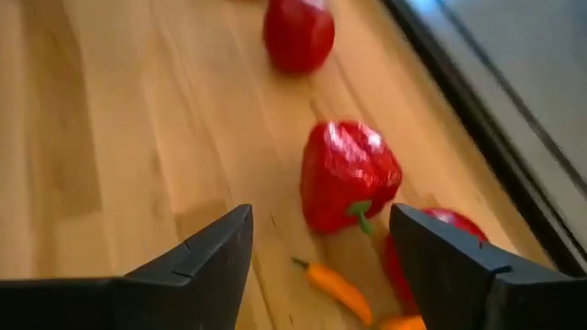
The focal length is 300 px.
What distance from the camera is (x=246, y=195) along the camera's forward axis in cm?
23.0

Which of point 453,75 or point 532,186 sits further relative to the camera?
point 453,75

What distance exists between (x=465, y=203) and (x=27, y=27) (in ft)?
1.367

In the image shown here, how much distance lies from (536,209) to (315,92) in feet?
0.709

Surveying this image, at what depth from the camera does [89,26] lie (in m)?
0.276

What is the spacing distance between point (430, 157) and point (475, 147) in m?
0.052

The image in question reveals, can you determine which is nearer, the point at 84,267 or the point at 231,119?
the point at 84,267

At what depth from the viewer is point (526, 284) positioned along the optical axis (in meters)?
0.054

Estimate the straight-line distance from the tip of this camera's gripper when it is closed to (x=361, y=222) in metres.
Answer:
0.095

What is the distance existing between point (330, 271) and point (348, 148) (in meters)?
0.087

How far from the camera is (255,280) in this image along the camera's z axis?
20.5 cm

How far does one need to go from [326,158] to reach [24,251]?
205 mm

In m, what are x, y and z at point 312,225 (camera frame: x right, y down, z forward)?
(0.010, 0.042, 0.210)

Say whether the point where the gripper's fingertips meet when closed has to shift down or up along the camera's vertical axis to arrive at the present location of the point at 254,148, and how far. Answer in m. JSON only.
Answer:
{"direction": "up", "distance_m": 0.033}

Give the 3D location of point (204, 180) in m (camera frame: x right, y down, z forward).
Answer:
(-0.073, 0.010, 0.230)

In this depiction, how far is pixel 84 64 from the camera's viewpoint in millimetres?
258

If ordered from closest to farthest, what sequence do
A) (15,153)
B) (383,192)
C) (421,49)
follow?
(383,192) → (15,153) → (421,49)

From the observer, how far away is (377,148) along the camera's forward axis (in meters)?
0.202

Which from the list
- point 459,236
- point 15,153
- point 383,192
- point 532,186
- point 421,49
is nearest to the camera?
point 459,236

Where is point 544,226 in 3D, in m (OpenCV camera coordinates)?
(0.206, 0.050, 0.246)

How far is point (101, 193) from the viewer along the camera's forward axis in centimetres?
21.4

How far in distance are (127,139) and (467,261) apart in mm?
245

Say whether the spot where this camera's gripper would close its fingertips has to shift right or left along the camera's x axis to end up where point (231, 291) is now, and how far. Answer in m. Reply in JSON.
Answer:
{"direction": "left", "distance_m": 0.029}

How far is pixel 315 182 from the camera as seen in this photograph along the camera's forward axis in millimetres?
193

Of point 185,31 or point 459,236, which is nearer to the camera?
point 459,236

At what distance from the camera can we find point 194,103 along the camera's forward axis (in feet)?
0.846

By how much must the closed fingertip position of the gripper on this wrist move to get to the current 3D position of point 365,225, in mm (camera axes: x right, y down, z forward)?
(35, 21, 92)
